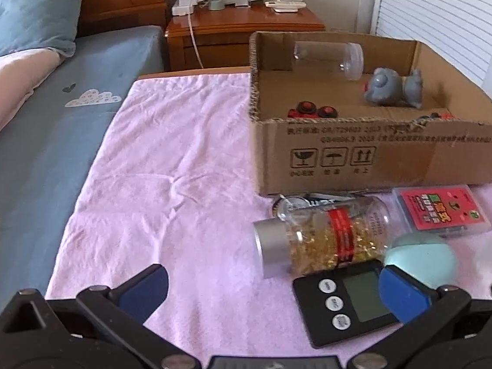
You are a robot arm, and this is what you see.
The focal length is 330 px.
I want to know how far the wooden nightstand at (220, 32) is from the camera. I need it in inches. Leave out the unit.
33.5

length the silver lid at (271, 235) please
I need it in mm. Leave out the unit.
38

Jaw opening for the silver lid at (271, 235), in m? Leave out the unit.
0.020

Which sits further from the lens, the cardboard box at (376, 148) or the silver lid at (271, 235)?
cardboard box

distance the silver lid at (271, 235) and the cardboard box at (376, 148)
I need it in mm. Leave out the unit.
113

